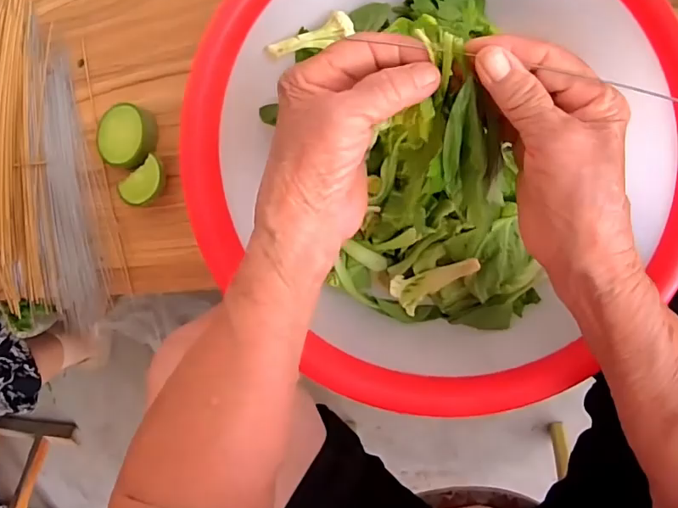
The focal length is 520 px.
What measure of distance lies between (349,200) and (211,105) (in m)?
0.148

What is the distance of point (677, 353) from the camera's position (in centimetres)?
22.3

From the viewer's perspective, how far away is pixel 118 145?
1.521 feet

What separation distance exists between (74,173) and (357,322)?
0.334 metres

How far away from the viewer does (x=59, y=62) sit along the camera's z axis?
0.495 metres

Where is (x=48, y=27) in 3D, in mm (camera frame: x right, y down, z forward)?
(-332, -253, 486)

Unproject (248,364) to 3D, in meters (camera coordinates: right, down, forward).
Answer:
(-0.046, 0.057, 0.262)

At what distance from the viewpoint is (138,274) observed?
0.494m

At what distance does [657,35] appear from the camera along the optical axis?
292 mm

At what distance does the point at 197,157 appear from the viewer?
1.151ft

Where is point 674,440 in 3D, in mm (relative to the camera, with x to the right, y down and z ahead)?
(178, 103, 224)

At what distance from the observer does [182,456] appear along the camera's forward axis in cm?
25.5

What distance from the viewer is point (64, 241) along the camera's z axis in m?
0.503

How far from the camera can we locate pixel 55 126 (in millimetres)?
499
